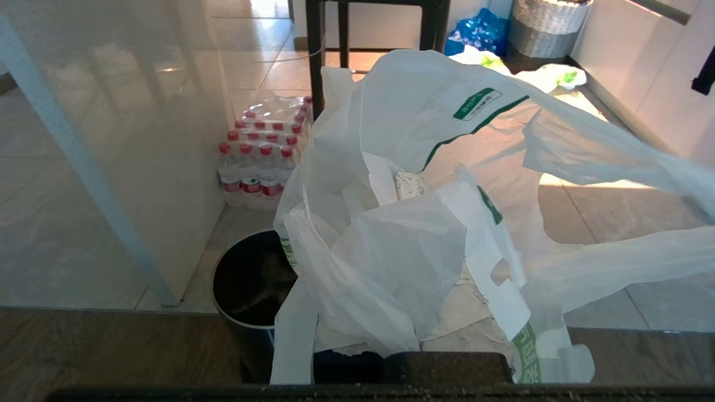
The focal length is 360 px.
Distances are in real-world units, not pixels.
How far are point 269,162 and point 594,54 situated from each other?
1.68 meters

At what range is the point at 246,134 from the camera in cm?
109.2

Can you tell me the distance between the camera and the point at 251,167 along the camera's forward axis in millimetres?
1049

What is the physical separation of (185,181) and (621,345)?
3.674ft

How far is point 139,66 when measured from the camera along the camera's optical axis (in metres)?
0.71

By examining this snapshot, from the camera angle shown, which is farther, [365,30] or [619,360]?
[365,30]

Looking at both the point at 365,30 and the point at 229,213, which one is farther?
the point at 365,30

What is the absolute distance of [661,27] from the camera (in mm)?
1358

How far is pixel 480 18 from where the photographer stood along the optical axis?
2045mm

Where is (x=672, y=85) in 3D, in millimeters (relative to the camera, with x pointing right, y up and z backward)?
(1165, 440, -1319)

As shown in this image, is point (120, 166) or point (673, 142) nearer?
point (120, 166)

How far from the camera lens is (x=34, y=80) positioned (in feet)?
1.66

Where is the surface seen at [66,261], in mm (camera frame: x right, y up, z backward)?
(-793, -156, -983)

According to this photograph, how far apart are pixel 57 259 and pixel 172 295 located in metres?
0.41

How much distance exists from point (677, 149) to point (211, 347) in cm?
165.3

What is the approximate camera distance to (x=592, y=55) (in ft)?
5.69

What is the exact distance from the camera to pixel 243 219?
3.638 ft
